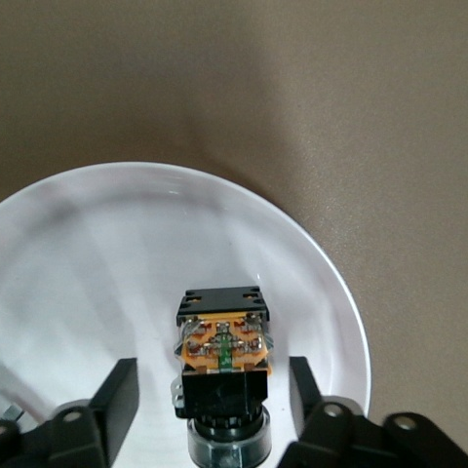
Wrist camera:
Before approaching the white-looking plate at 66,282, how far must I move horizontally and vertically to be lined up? left by 2.5 in, then up by 1.5 in
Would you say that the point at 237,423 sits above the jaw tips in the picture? no
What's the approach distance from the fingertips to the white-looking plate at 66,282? 0.2 in
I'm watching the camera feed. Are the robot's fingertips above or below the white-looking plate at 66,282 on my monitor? below
